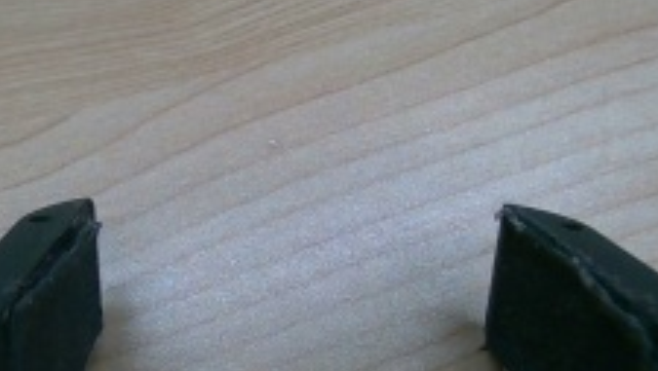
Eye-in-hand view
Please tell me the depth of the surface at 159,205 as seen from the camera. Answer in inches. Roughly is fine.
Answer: 5 in
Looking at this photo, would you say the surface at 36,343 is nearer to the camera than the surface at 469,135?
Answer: Yes
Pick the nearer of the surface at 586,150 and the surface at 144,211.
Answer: The surface at 144,211
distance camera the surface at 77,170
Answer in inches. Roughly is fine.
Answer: 5 in
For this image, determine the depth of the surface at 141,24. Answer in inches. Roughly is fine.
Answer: 5 in
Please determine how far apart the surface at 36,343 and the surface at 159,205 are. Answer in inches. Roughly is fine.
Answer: 2 in
